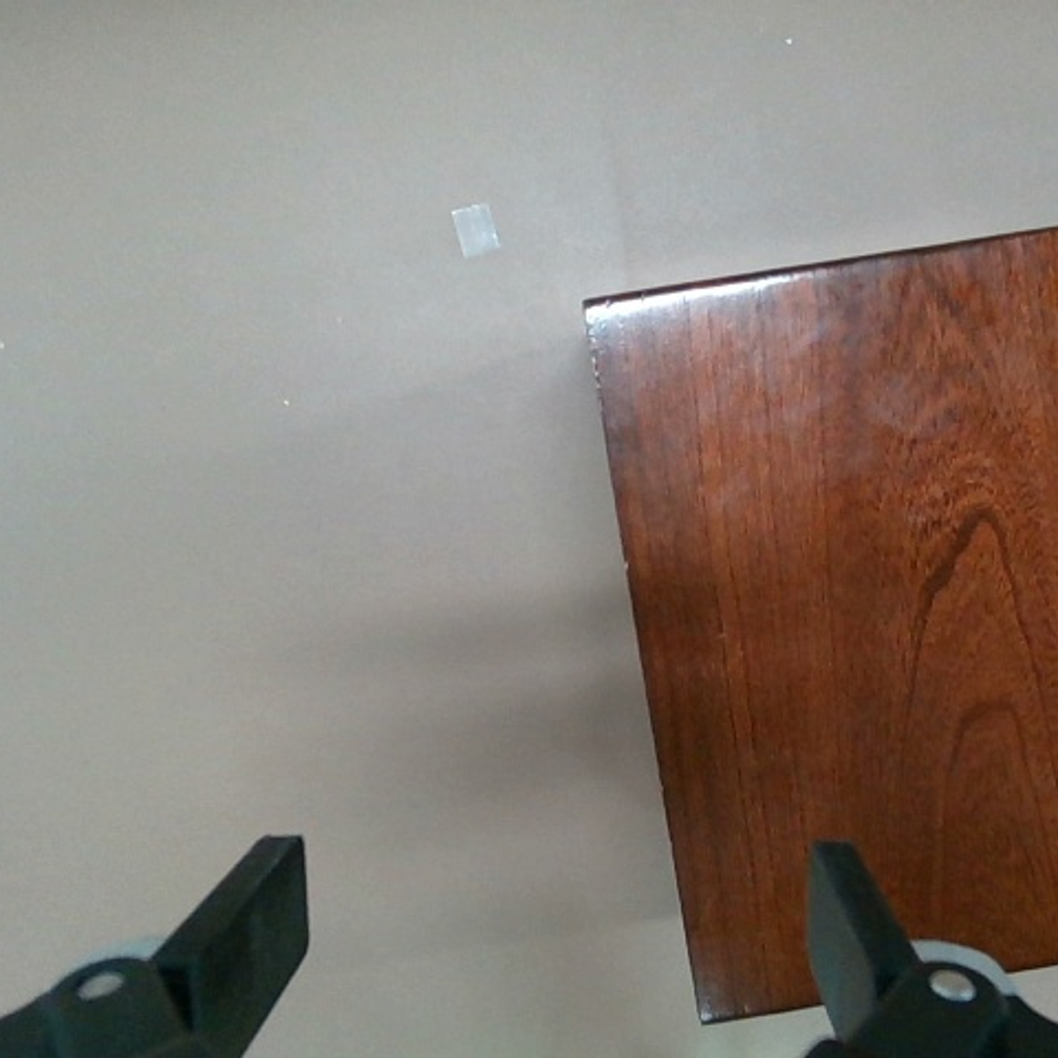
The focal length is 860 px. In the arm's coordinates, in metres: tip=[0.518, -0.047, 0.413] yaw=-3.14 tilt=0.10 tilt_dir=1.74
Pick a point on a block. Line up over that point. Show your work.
Block: pixel (907, 472)
Spot straight below the gripper: (586, 514)
Offset right in the picture ≈ 0.141 m
Offset up in the picture ≈ 0.049 m
Picture right, in the arm's axes = (cos(yaw), sin(yaw)) = (cos(-3.14), sin(-3.14)) = (-1.000, -0.002)
Picture up, in the arm's axes = (-sin(yaw), cos(yaw)) = (0.002, -1.000)
Move = offset right × picture right + offset up × picture up = 0.141 × (-1.000, -0.002) + 0.049 × (0.002, -1.000) = (-0.141, -0.049) m
Goal = tip + move = (0.518, -0.047) + (-0.141, -0.049) = (0.377, -0.096) m
Length of the move = √((-0.141)² + (-0.049)²) = 0.149 m
Lined up to begin with (within 0.02 m)? 0.149 ≥ 0.02, so no
